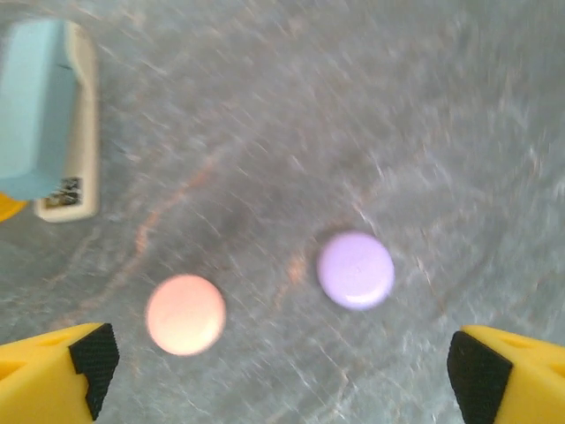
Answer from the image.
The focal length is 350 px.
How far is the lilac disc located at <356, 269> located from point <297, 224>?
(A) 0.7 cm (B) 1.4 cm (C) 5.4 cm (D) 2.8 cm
C
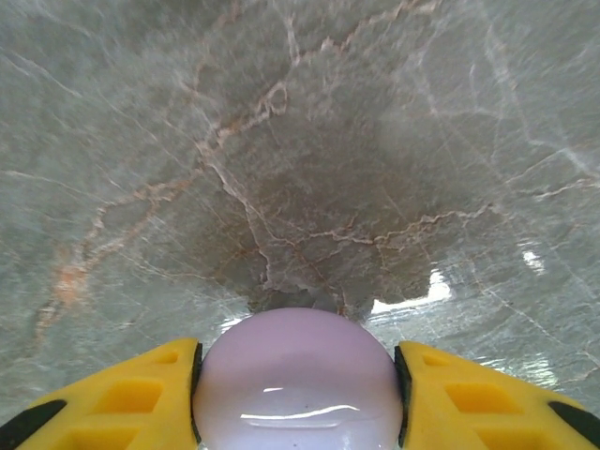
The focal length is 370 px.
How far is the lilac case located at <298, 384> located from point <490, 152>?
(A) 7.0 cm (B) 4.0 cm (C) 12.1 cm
A
